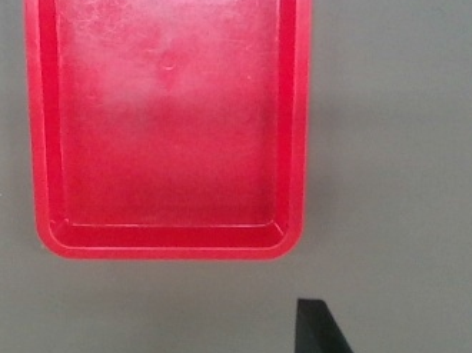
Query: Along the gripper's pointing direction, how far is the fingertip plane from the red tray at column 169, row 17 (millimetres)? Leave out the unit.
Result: 389
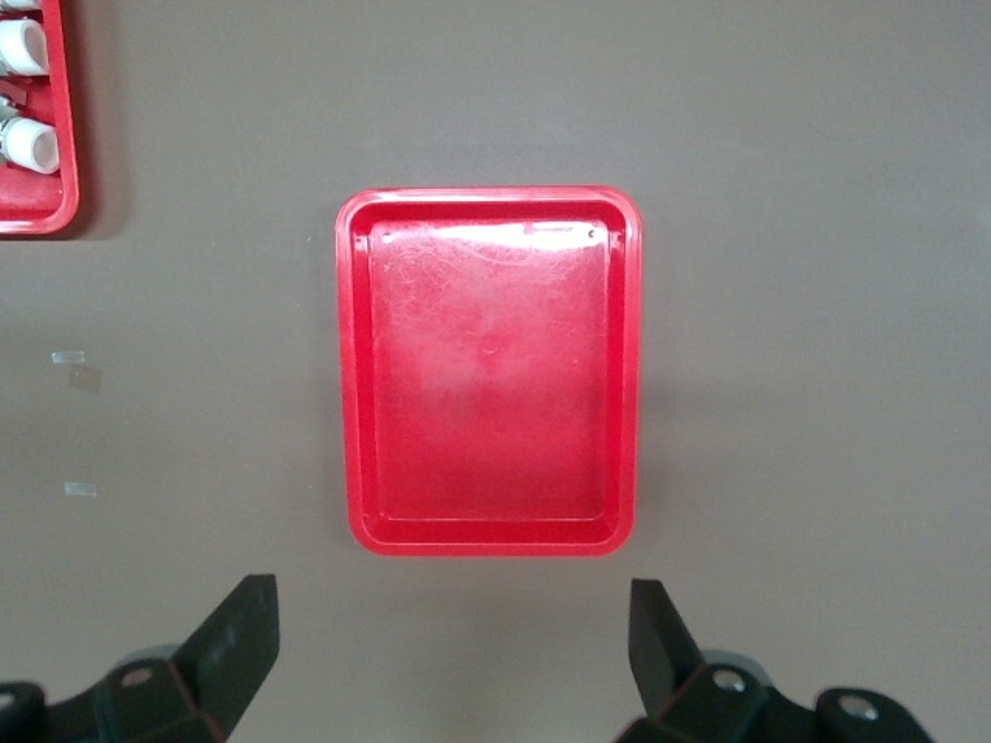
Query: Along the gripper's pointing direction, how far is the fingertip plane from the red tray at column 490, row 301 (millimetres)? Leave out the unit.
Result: 399
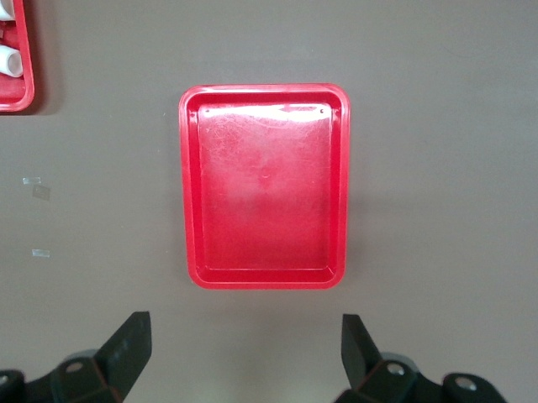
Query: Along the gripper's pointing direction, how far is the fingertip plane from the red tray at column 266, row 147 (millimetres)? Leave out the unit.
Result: 388
